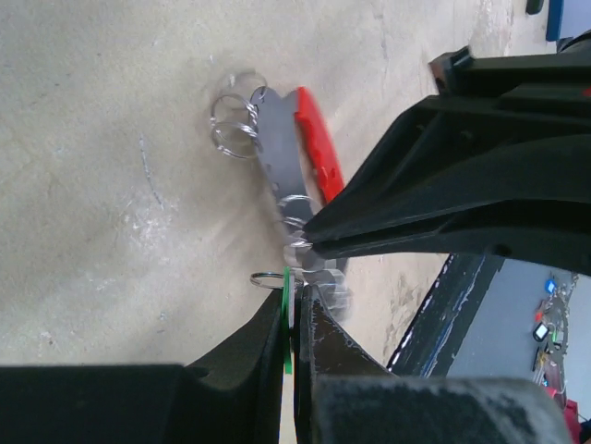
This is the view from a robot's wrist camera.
straight-line distance point (126, 99) to point (548, 106) (cm): 16
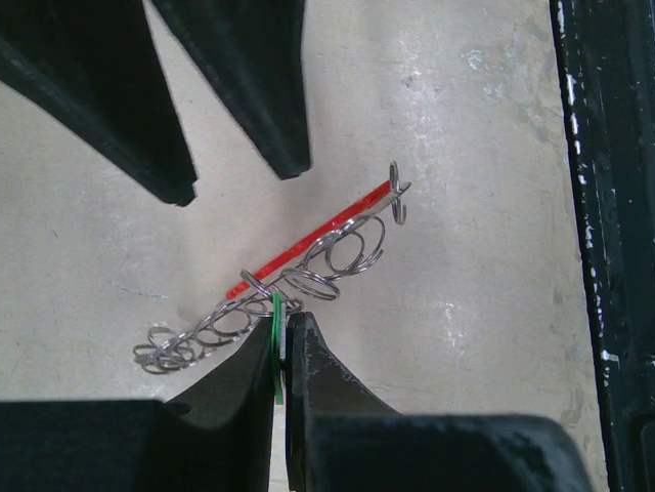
straight-line distance point (420, 343) to point (216, 70) (cm): 22
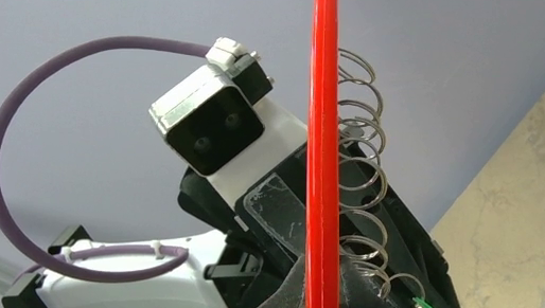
straight-line distance point (58, 104) to point (55, 159) (cm): 9
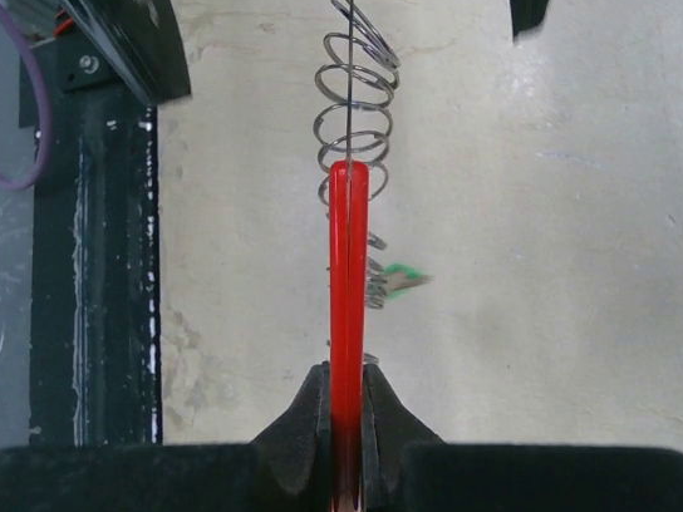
straight-line distance point (537, 345) to point (155, 151) (cm): 29
